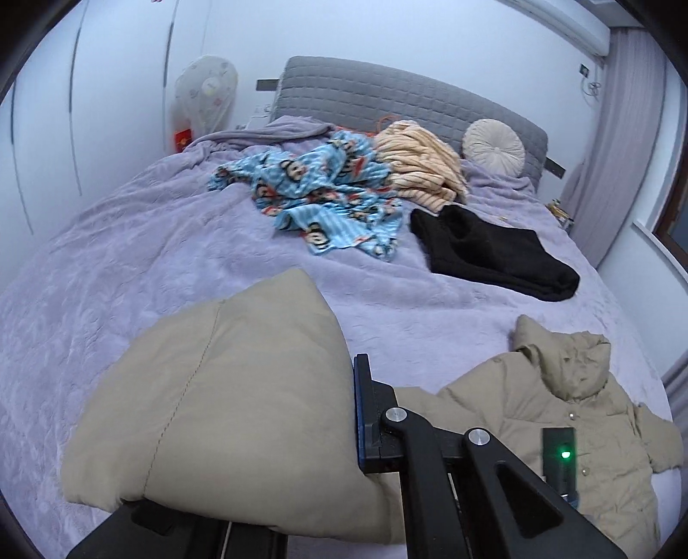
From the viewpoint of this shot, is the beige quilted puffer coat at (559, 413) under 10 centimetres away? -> No
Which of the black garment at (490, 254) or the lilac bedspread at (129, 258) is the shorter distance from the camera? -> The lilac bedspread
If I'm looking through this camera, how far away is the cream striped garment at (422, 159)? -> 746 millimetres
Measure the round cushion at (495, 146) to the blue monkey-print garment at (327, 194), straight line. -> 1075 millimetres
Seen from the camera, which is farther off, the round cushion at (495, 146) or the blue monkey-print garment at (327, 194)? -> The round cushion
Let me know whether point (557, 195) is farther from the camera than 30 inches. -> Yes
